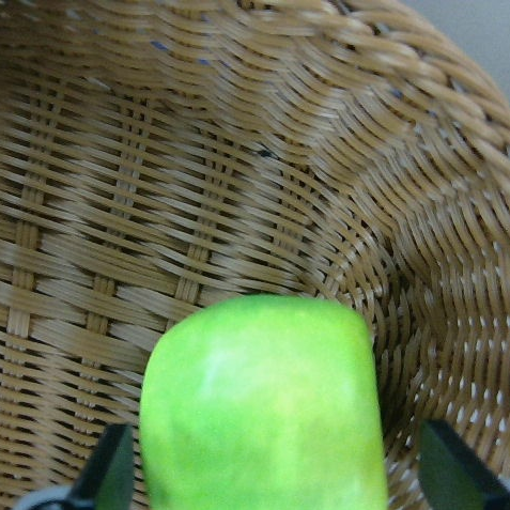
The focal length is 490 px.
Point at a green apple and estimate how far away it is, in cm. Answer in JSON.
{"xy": [260, 414], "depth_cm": 13.5}
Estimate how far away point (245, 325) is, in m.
0.145
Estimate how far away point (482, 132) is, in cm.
13.4
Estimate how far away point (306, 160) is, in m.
0.188
